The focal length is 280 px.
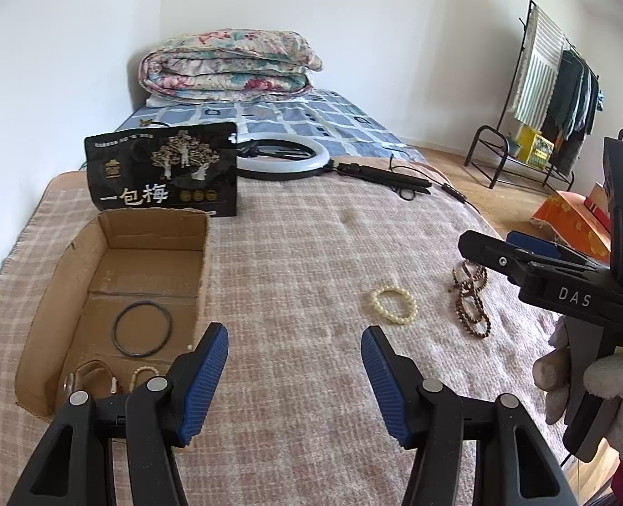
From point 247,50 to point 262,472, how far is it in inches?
45.85

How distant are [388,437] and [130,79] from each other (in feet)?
4.167

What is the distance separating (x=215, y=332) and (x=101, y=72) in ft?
3.042

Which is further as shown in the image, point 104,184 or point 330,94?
point 330,94

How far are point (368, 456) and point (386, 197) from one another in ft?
1.469

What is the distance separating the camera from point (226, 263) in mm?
340

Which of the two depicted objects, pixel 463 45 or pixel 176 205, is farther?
pixel 463 45

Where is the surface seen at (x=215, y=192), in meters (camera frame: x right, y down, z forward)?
(-0.134, -0.086, 0.373)

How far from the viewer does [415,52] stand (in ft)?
4.501

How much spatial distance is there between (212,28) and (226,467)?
167.4cm

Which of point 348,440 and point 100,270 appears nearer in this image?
point 348,440

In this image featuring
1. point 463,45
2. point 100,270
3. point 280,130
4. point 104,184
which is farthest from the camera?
point 463,45

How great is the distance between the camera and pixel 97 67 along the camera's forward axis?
49.7 centimetres

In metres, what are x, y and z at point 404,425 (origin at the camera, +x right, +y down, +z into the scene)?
(0.026, 0.046, 0.063)

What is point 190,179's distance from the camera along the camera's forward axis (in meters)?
0.359

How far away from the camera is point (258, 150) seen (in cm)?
61.0

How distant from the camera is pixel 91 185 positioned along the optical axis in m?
0.307

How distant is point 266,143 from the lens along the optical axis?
65.3cm

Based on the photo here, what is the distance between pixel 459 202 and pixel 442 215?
0.352 ft

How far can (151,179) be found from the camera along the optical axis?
34.2 centimetres

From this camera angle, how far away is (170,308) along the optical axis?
272 millimetres

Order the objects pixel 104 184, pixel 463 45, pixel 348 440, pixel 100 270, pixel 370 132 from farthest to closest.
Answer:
pixel 463 45, pixel 370 132, pixel 104 184, pixel 100 270, pixel 348 440

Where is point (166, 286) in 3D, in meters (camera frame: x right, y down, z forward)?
(-0.165, 0.038, 0.290)
